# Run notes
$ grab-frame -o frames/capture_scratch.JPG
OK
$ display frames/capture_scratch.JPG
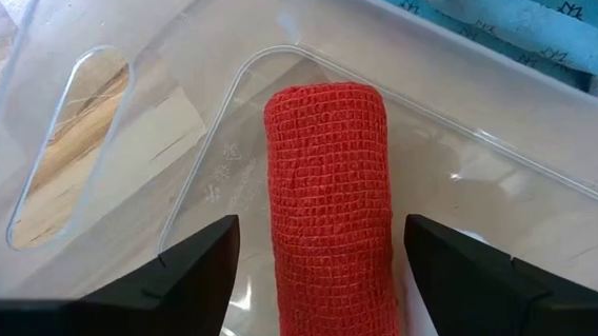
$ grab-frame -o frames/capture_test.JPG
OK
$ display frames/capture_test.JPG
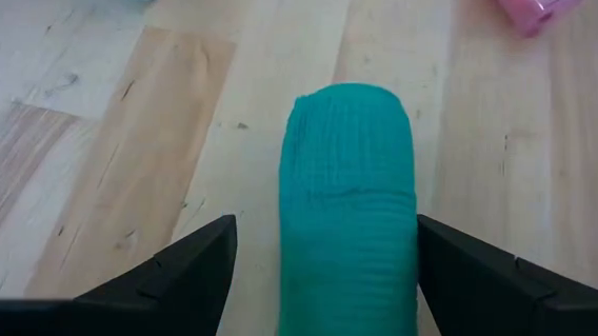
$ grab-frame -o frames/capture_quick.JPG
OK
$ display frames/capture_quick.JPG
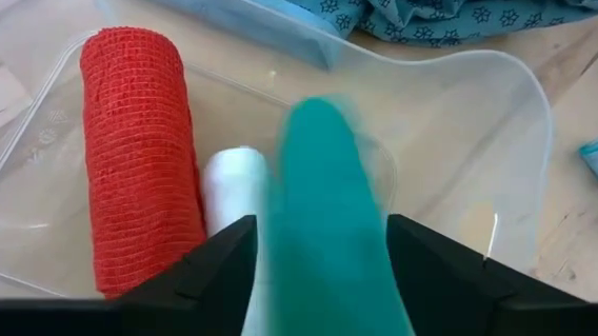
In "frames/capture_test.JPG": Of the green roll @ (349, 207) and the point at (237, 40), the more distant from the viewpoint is the point at (237, 40).
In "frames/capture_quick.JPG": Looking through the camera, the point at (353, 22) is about 175 millimetres away.
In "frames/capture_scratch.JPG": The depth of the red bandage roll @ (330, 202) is 93 millimetres.
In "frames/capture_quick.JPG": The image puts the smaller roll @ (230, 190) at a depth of 129 millimetres.
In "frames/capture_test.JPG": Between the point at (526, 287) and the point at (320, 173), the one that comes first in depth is the point at (526, 287).
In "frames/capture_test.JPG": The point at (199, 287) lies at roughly 74 millimetres from the camera.
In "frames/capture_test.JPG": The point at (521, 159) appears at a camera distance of 133 millimetres.
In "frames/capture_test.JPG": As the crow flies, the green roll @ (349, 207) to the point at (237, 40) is 94 millimetres.
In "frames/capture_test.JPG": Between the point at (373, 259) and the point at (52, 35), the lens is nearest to the point at (373, 259).
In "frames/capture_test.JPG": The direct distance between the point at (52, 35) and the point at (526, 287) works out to 191 millimetres.
